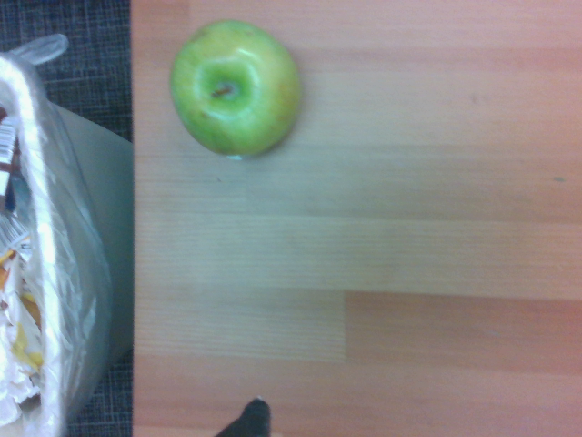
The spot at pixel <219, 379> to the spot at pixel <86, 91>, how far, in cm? 92.3cm
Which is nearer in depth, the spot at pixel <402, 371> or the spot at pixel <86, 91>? the spot at pixel <402, 371>
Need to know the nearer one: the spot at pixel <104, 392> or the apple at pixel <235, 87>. the apple at pixel <235, 87>
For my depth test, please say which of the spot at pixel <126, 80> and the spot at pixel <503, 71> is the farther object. the spot at pixel <126, 80>
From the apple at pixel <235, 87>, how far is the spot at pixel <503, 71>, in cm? 16.5cm
